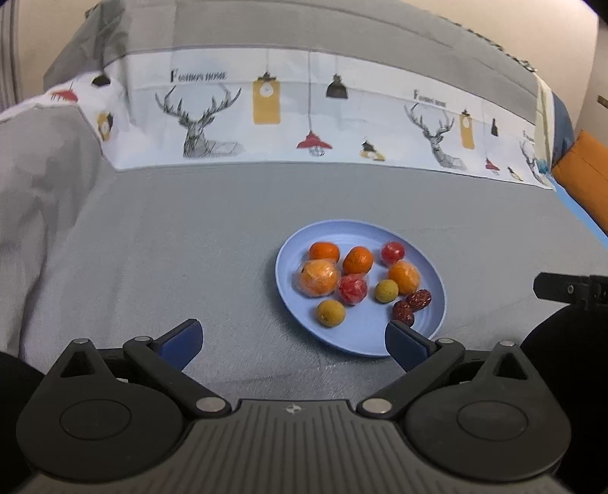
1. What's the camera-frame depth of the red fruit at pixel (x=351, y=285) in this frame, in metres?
It's 0.291 metres away.
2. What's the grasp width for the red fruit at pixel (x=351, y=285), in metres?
My estimate is 0.032 metres.
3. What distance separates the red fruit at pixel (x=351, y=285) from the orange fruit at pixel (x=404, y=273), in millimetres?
Estimated: 68 millimetres.
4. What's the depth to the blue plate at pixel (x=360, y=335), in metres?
Depth: 0.274 metres.
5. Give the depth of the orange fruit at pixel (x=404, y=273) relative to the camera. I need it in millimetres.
About 306 millimetres.
